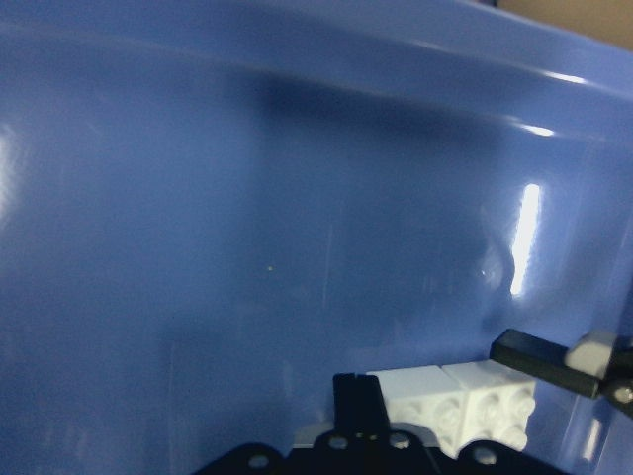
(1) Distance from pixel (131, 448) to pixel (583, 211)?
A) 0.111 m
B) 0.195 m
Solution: B
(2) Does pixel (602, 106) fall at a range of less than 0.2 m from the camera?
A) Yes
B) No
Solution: A
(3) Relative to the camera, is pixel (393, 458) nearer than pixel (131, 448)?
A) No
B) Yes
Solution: B
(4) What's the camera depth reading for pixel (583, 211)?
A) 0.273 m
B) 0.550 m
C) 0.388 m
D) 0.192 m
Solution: D
